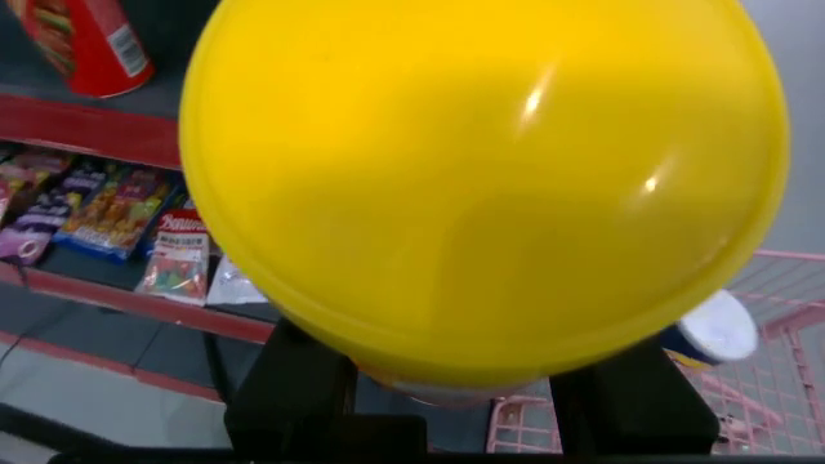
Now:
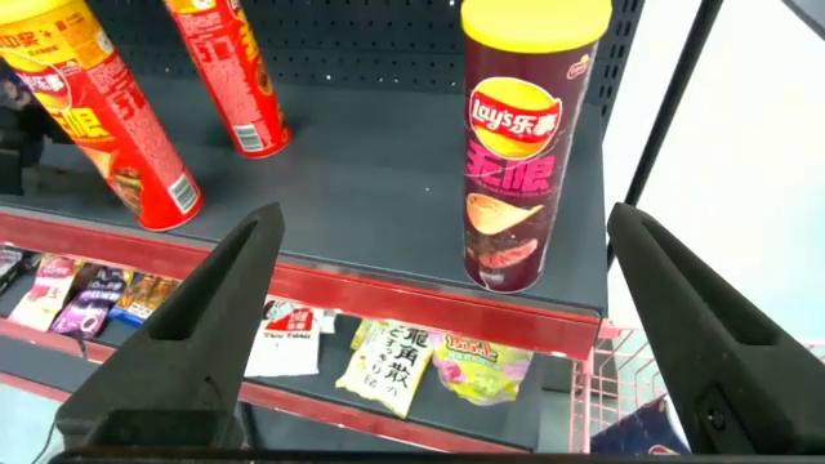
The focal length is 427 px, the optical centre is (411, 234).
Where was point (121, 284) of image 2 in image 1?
[67, 208]
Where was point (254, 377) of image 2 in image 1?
[218, 304]
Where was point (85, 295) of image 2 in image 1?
[24, 219]
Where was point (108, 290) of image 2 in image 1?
[51, 215]
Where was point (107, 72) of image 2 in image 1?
out of view
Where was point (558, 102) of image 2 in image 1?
out of view
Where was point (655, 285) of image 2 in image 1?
on the gripper
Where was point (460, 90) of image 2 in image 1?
out of view
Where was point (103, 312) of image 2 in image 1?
[46, 237]
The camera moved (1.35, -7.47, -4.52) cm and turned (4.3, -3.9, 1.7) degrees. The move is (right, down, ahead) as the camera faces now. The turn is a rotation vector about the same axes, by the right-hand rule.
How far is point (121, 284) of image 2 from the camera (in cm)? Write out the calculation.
In image 1: (67, 208)
Lens distortion: small
Without the rotation = (67, 208) rotated by (-4.3, 3.9, -1.7) degrees = (113, 250)
Parallax in y = 250 - 284 = -34 px
Pixels from centre = 250 - 234 = 16 px
Depth = (focal length * move down - pixels from centre * move ahead) / parallax = (427 * (-7.47) - 16 * (-4.52)) / (-34) = (-3189.69 - (-72.32)) / (-34) = -3117.37 / (-34) = 91.7 cm
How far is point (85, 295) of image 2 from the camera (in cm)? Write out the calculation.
In image 1: (24, 219)
Lens distortion: small
Without the rotation = (24, 219) rotated by (-4.3, 3.9, -1.7) degrees = (74, 261)
Parallax in y = 261 - 295 = -34 px
Pixels from centre = 261 - 234 = 27 px
Depth = (focal length * move down - pixels from centre * move ahead) / parallax = (427 * (-7.47) - 27 * (-4.52)) / (-34) = (-3189.69 - (-122.04)) / (-34) = -3067.65 / (-34) = 90.2 cm
